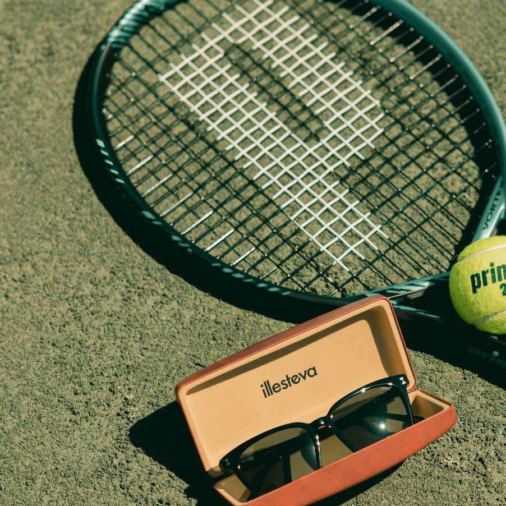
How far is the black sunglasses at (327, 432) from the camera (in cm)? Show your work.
Edge pixels: (223, 473), (407, 387)
Real span ≈ 13.4 cm
Span in pixels = √((407 − 223)² + (473 − 387)²) = 203 px
Focal length ≈ 1930 px
Depth = focal length × real span / span in pixels = 1930 × 13.4 / 203 = 127.4 cm
